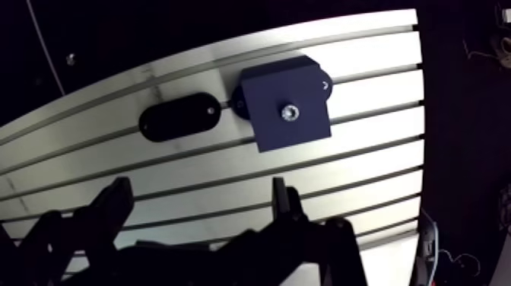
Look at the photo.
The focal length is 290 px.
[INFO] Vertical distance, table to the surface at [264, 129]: 7.0 cm
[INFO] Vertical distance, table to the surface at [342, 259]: 25.9 cm
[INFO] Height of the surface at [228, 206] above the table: 0.0 cm
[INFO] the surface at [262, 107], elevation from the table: 7.0 cm
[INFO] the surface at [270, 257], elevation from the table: 25.7 cm
